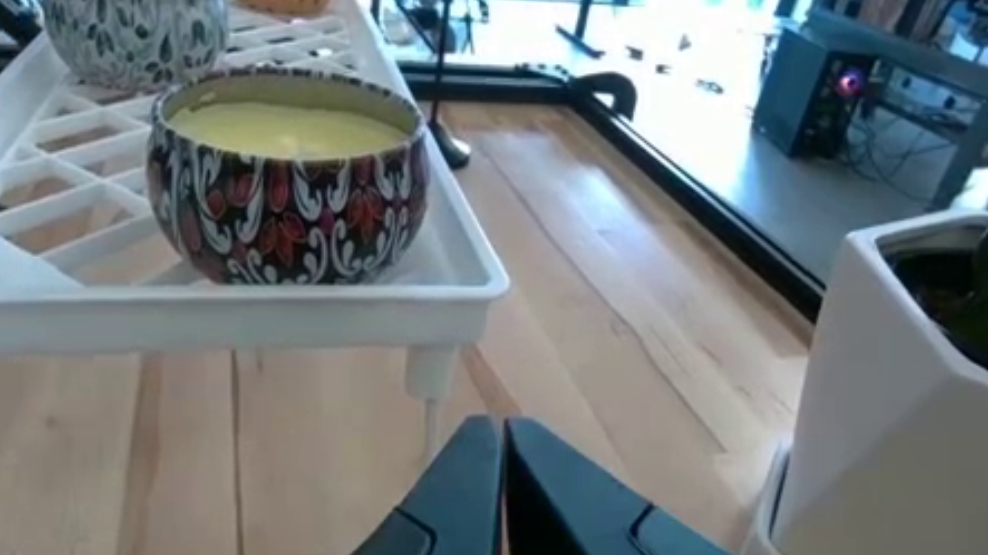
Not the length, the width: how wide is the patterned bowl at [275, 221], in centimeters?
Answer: 5.8 centimeters.
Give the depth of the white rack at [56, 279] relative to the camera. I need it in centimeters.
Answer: 15.0 centimeters.
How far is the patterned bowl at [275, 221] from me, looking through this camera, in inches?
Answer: 5.7 inches.
